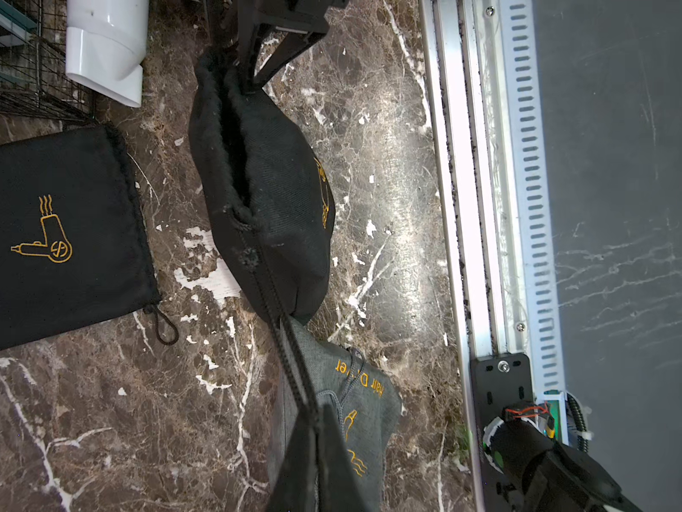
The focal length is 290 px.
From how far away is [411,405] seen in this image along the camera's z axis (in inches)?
14.52

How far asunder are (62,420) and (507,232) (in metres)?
0.58

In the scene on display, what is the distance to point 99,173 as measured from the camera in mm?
294

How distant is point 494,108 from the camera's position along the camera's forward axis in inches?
14.17

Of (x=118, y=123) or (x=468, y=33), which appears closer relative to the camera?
(x=118, y=123)

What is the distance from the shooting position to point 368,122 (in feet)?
1.13

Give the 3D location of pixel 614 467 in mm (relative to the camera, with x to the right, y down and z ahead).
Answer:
(349, 255, 404)

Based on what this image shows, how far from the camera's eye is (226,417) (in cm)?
33.9

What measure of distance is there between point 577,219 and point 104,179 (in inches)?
22.09

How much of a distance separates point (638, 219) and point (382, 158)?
0.33 meters

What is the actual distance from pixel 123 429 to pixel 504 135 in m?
0.57

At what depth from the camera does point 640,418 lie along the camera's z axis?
40.4cm

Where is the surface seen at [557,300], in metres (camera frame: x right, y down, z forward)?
(0.267, 0.051, 0.383)

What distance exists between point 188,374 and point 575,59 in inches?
23.01

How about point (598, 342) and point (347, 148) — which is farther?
point (598, 342)

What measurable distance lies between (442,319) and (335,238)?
0.16 m

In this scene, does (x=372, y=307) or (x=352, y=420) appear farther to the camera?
(x=372, y=307)

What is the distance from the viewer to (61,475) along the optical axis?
0.32 metres

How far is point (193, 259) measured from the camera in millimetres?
324

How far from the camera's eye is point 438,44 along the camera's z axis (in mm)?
354

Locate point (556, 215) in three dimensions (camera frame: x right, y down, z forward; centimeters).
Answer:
(26.1, -4.6, 37.8)
